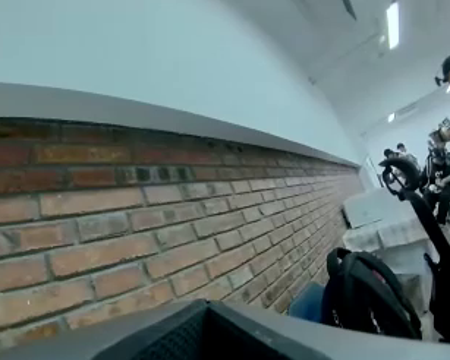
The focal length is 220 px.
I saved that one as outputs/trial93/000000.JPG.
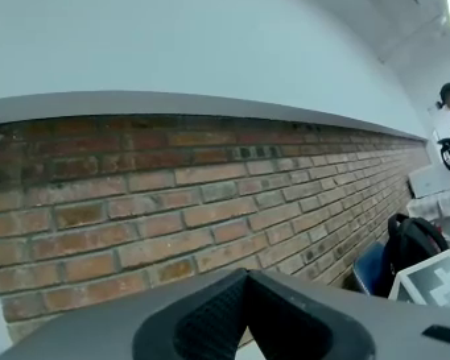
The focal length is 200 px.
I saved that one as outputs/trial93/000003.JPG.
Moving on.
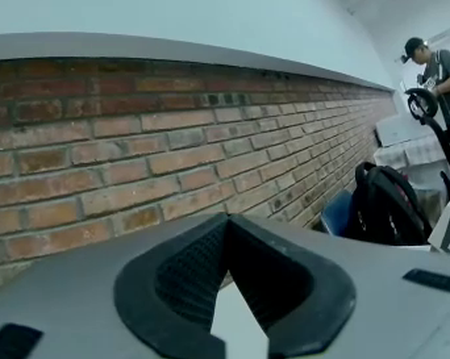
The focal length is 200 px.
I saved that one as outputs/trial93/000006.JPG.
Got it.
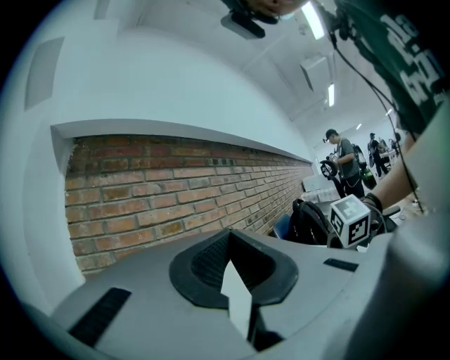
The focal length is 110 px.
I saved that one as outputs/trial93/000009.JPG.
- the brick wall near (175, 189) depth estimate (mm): 445
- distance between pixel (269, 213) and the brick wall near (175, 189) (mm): 723
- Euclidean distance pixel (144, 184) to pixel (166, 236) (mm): 229
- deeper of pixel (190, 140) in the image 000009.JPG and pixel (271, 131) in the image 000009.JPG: pixel (271, 131) in the image 000009.JPG
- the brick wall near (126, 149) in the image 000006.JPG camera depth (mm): 459
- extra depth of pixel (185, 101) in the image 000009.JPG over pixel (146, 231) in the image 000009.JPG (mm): 98
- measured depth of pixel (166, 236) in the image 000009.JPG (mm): 363
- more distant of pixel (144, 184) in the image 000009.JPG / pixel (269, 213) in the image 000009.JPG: pixel (269, 213) in the image 000009.JPG
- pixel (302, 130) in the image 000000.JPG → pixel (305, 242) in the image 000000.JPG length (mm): 670
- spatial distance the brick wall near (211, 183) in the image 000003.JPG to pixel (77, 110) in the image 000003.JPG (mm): 395
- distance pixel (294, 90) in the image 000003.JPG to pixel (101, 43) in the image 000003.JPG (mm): 629
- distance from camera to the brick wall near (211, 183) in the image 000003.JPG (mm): 579
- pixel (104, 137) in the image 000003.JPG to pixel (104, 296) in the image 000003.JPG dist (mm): 383
